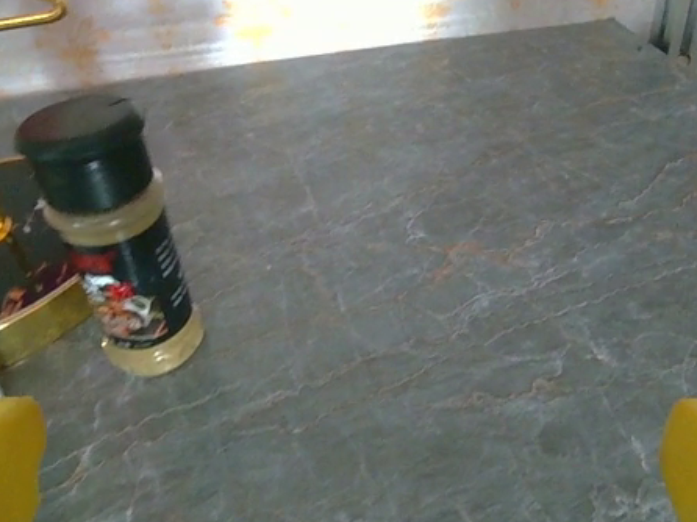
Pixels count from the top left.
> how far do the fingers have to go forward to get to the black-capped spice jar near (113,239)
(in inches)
I'd say 4.3 inches.
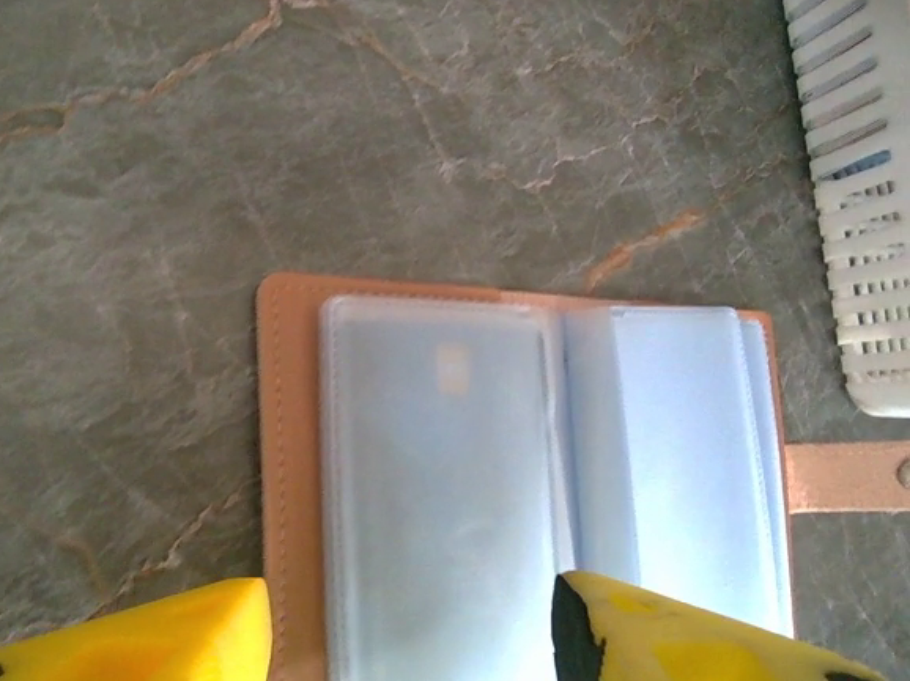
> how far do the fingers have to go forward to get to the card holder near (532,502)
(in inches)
I'd say 1.8 inches.
